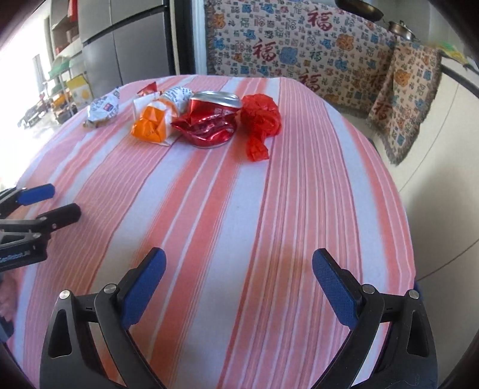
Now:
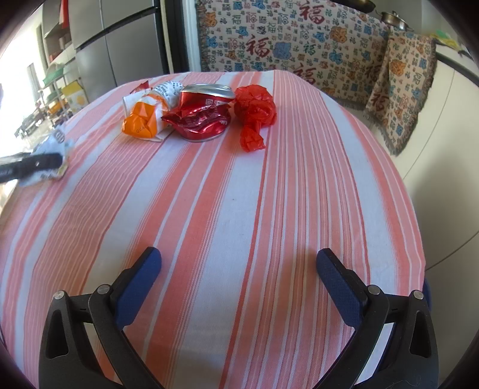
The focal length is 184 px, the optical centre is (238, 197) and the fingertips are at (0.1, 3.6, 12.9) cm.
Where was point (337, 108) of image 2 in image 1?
[339, 119]
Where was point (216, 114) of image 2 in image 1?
[223, 122]
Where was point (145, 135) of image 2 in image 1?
[154, 139]
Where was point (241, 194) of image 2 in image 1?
[245, 202]
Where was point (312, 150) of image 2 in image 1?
[314, 160]
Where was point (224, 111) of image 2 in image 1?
[231, 119]
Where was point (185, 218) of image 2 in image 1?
[192, 222]
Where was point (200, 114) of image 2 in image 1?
[208, 121]
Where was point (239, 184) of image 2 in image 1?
[244, 192]
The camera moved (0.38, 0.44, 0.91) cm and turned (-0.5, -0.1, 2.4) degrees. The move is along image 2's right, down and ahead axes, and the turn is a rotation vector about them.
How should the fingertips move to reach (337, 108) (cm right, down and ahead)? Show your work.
Match in image 1: (339, 119)
Lens distortion: too large to triangulate
Depth by eye ≈ 22.3 cm
Right of the camera ≈ 14.9 cm
Down from the camera ≈ -13.4 cm
Offset = (right, down, depth) − fingertips = (14.9, -13.4, 22.3) − (0.1, 3.6, 12.9) = (14.8, -17.0, 9.4) cm
Between the fingers? no
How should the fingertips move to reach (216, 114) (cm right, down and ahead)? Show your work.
Match in image 1: (223, 122)
Lens distortion: small
Without the rotation = (223, 122) rotated by (0.5, 0.1, -2.4) degrees = (220, 121)
Shift in y = 121 − 114 = 7 px, too small to triangulate
Depth by eye ≈ 17.1 cm
Right of the camera ≈ -2.2 cm
Down from the camera ≈ -8.3 cm
Offset = (right, down, depth) − fingertips = (-2.2, -8.3, 17.1) − (0.1, 3.6, 12.9) = (-2.3, -11.9, 4.2) cm
Between the fingers? no
